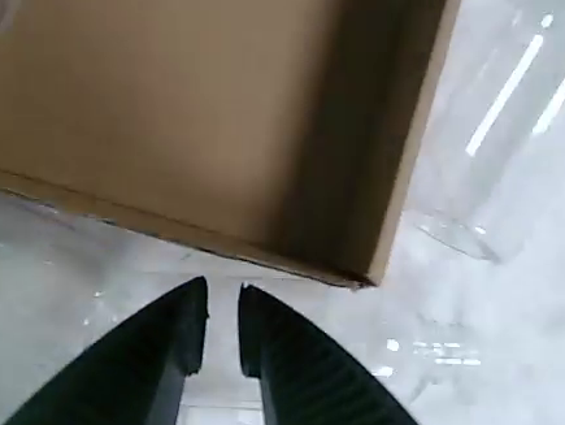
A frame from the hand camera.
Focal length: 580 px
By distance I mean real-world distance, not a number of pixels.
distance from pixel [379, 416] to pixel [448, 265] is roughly 0.123 metres
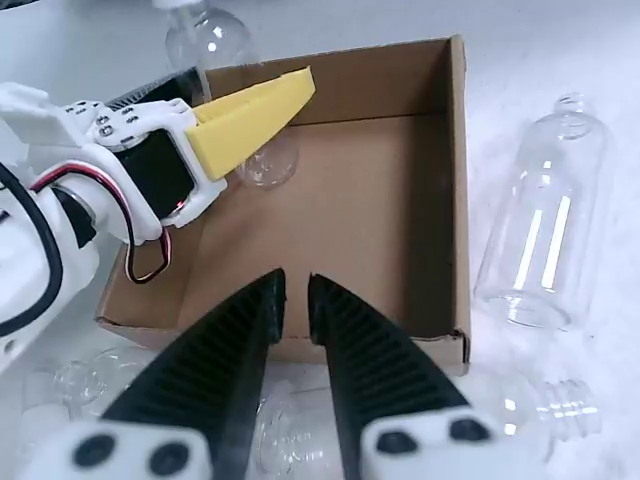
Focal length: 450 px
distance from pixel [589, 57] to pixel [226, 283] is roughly 0.260 metres
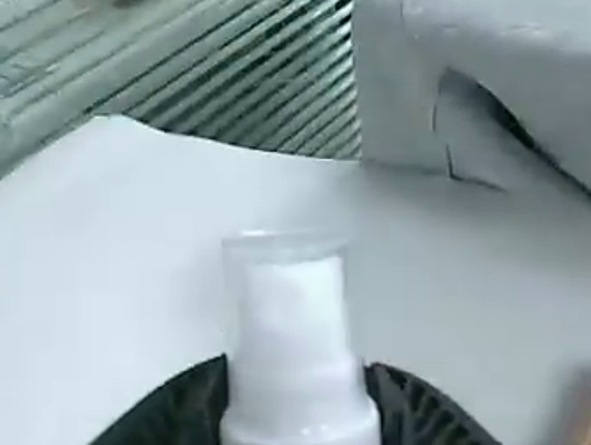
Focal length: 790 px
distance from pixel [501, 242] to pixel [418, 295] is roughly 0.065 metres
